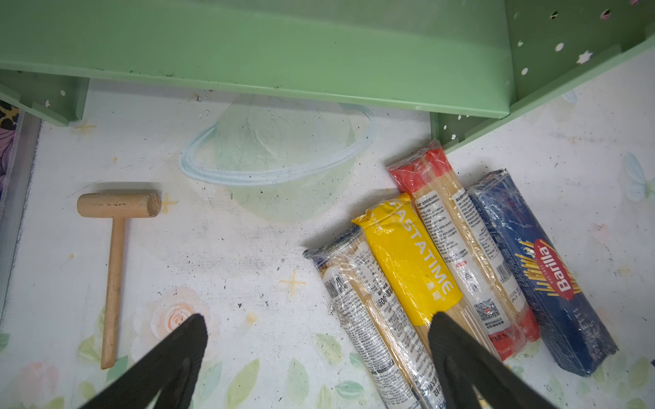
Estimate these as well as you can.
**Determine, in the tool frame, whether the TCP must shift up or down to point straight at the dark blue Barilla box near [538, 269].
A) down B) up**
A)

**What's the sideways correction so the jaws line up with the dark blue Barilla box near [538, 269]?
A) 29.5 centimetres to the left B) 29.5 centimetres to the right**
B)

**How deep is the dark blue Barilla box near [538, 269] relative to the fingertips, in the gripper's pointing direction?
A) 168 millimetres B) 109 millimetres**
A)

